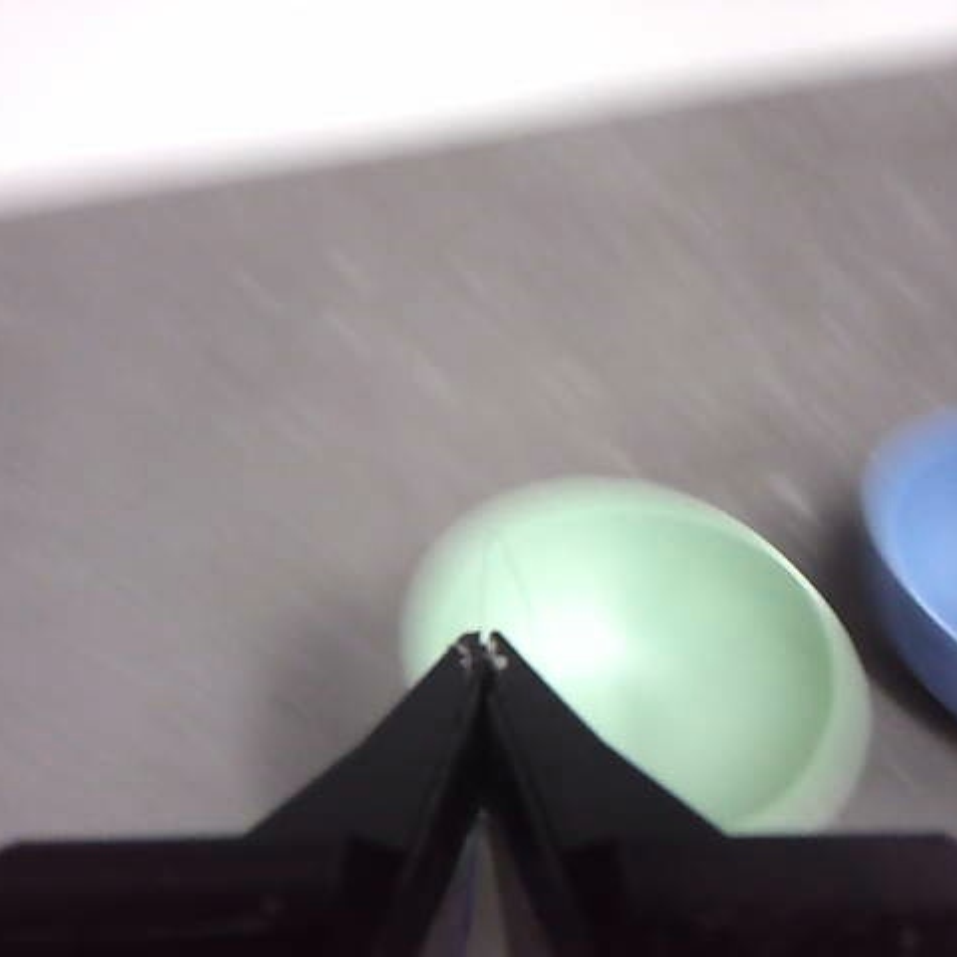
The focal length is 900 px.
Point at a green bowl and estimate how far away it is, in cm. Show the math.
Location: (668, 623)
Opposite edges: (443, 537), (868, 739)
Size in the image = sqrt((868 - 443)**2 + (739 - 537)**2) = 471 px
Physical size ~ 21.2 cm
Distance from the camera = focal length * physical size / size in the image = 900 * 21.2 / 471 = 40.5 cm
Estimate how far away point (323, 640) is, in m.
0.416
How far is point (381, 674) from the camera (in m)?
0.401
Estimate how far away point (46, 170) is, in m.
0.743
